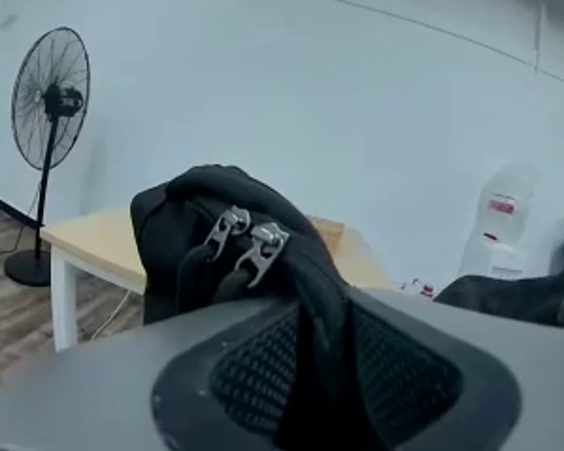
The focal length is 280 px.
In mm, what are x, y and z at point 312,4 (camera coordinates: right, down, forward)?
(163, -1449, 1508)

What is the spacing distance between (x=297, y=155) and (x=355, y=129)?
410mm

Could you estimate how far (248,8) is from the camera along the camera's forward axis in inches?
61.77

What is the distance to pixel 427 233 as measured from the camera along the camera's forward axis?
1765 millimetres

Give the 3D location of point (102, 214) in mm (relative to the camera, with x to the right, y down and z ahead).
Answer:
(-630, -14, 960)

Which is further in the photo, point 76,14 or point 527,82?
point 76,14

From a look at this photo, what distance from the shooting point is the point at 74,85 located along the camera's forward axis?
1443 mm

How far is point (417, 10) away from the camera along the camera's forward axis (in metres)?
1.417

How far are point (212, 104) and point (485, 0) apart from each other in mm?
2162

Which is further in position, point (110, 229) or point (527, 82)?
point (527, 82)

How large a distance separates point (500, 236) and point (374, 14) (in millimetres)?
1702

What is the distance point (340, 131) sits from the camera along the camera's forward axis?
168.3cm

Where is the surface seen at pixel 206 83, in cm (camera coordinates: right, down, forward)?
(-52.8, -90.8, 172.3)

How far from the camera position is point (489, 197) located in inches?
62.27

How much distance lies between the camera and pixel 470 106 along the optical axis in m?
1.530

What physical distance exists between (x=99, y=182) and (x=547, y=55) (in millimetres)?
3569

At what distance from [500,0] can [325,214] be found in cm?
210.5

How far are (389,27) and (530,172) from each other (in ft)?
4.431

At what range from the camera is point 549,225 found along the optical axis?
1646 mm

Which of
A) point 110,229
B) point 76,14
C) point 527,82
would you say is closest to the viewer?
point 110,229

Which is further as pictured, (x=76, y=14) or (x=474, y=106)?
(x=76, y=14)

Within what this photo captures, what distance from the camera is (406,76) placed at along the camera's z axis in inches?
60.78

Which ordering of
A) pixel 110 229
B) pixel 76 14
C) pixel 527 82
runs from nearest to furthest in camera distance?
pixel 110 229 → pixel 527 82 → pixel 76 14
